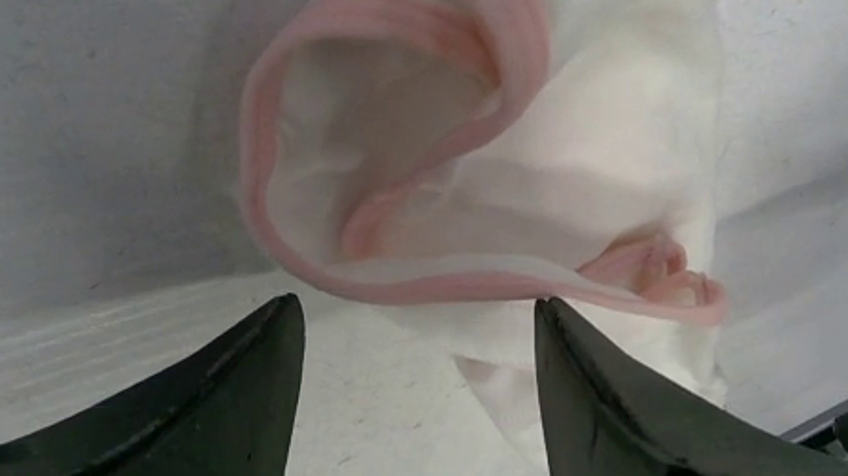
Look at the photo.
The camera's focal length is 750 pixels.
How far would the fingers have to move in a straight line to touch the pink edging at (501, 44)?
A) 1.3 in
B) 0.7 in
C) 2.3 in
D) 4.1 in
C
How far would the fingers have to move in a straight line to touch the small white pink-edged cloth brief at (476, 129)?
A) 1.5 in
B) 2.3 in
A
